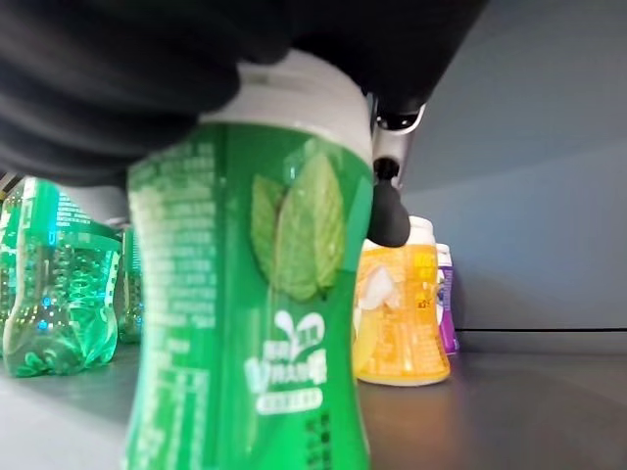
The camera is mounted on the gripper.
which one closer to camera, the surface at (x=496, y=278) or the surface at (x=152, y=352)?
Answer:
surface at (x=152, y=352)
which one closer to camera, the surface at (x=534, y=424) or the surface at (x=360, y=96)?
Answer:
surface at (x=360, y=96)
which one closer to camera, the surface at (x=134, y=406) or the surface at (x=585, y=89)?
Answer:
surface at (x=134, y=406)
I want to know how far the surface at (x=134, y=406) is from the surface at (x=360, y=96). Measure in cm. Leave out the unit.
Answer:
8.2
